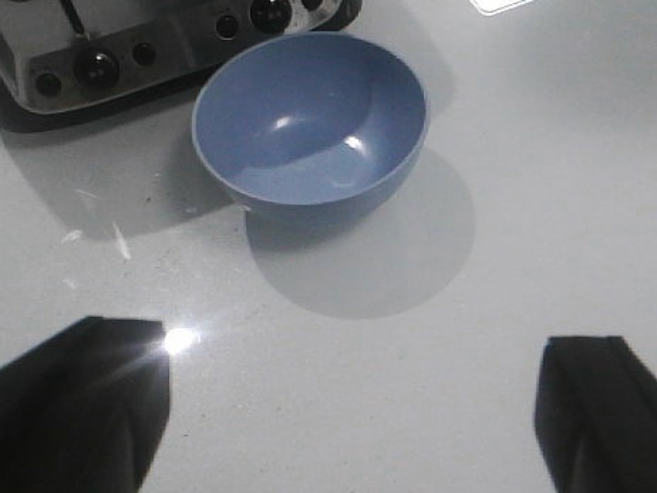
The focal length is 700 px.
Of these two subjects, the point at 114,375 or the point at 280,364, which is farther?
the point at 280,364

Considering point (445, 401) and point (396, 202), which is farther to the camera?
point (396, 202)

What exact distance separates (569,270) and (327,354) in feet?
0.46

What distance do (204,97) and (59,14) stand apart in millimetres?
95

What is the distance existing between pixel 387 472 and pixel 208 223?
18.2cm

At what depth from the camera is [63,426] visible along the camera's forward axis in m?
0.09

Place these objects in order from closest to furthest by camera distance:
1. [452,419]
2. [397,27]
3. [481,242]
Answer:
[452,419]
[481,242]
[397,27]

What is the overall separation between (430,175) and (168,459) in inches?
8.64

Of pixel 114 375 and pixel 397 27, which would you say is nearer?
pixel 114 375

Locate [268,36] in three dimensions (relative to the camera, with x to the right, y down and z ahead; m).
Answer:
(-0.040, -0.141, 0.463)

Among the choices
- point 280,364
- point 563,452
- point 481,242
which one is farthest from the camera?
point 481,242

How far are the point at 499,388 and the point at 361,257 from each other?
106mm

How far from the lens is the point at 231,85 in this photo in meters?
0.42

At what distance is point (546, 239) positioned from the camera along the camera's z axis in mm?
394

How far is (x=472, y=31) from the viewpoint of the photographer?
0.50m

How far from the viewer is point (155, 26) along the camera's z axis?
1.429 feet

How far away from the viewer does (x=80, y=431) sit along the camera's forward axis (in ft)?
0.28

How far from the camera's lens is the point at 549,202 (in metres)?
0.41

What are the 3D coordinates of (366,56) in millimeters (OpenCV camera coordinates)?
(23, -117, 424)

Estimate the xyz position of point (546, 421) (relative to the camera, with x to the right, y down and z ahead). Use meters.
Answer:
(0.032, 0.026, 0.104)

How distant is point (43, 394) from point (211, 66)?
40.2 centimetres

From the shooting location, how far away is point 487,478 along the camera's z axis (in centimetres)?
32.7

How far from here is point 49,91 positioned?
43.6cm
